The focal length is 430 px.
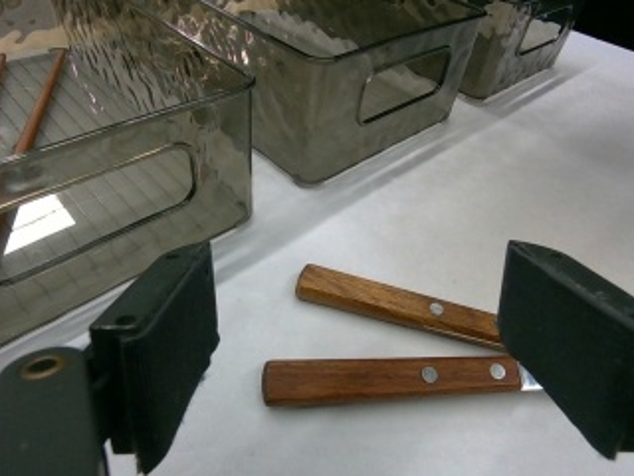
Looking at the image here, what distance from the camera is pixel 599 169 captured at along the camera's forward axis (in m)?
0.296

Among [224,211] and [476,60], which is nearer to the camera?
[224,211]

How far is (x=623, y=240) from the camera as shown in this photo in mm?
244

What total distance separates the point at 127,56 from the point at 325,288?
197mm

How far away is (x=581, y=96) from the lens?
0.383 m

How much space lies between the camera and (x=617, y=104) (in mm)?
377

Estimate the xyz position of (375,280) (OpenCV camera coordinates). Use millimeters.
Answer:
(28, 21, 207)

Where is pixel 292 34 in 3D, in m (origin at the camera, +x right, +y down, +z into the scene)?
(-0.024, -0.196, 0.414)

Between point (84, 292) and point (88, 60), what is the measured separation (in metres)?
0.233

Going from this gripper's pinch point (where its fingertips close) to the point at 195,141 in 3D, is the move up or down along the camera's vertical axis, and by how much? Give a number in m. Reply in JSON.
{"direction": "up", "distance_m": 0.046}

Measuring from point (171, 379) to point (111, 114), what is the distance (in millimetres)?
263

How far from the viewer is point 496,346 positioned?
0.589ft

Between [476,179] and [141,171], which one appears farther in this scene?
[476,179]

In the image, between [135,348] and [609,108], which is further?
[609,108]

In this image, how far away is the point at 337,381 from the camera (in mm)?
158

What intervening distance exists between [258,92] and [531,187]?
181 millimetres

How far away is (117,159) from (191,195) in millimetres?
39

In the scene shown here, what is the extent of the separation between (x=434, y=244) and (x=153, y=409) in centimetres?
18.4

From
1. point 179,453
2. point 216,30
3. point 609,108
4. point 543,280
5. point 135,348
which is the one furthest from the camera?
point 609,108

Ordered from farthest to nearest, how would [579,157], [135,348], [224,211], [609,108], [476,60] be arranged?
[609,108], [476,60], [579,157], [224,211], [135,348]

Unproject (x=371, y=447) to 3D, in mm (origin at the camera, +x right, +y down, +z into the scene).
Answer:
(19, 74, 152)

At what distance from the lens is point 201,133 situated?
0.171 metres

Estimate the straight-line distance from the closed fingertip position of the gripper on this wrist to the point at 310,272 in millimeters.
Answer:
83

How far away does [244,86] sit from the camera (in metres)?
0.174

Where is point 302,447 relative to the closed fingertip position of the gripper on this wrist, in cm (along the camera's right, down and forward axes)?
(-1.7, 6.6, 3.7)

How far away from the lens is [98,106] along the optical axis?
29.4cm

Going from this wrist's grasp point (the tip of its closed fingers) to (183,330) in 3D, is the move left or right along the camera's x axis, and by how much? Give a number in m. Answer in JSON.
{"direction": "left", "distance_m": 0.036}
